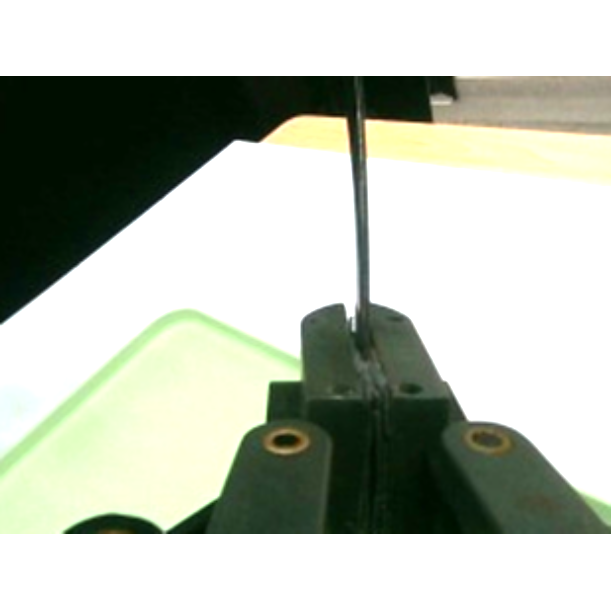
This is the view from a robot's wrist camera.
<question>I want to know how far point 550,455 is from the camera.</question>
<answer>About 28.1 cm</answer>
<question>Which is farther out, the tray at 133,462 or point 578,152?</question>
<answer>Point 578,152</answer>
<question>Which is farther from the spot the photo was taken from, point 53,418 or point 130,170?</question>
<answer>Point 130,170</answer>
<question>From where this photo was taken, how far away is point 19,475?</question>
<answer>About 40.1 cm</answer>
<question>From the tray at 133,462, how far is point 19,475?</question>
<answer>About 9.8 cm</answer>
